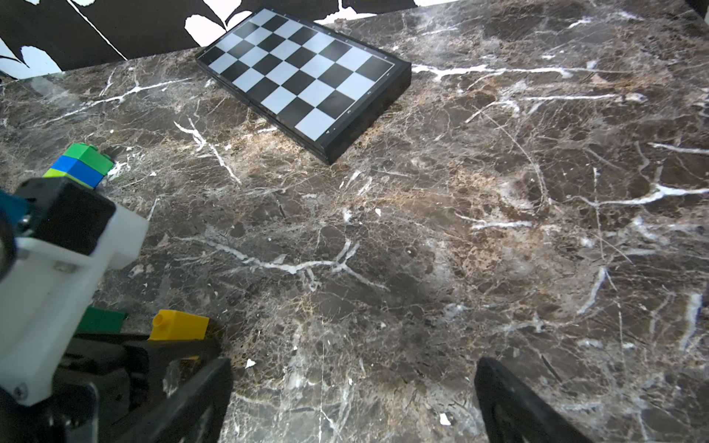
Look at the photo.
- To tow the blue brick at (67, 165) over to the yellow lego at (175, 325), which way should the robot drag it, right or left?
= right
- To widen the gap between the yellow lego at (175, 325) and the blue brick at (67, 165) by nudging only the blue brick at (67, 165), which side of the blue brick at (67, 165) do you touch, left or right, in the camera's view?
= right
